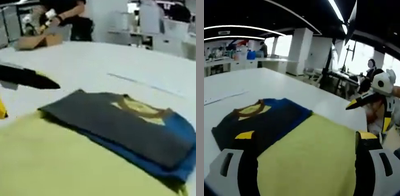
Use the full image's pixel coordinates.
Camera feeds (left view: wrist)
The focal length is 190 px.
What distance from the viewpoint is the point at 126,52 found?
3.363 ft

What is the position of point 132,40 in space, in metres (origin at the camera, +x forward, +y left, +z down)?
(3.210, -0.636, -1.016)

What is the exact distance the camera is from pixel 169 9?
14.144 feet

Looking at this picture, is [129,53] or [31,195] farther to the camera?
[129,53]

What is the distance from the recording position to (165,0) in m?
4.533

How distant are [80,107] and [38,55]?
778 mm

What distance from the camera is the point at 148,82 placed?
591 mm

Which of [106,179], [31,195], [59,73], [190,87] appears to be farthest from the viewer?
[59,73]

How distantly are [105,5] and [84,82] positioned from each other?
2905mm

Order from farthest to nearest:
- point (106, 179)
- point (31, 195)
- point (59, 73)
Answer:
point (59, 73), point (106, 179), point (31, 195)

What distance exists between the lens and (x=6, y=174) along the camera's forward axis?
0.245 metres

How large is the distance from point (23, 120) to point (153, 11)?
2.542 m

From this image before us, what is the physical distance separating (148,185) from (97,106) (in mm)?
232

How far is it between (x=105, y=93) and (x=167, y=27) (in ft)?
7.474

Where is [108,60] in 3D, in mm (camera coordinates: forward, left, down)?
(848, -52, -170)

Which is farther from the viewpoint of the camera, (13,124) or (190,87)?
(190,87)

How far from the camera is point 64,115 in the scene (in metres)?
0.383

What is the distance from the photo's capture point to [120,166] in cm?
26.3

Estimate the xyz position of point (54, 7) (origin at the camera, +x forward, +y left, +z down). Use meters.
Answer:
(1.506, 0.326, -0.810)

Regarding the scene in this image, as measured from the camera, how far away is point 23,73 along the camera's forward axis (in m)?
0.270

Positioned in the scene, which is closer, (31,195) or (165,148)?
(31,195)

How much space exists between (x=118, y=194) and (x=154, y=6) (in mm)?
2657

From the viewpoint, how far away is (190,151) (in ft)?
0.936
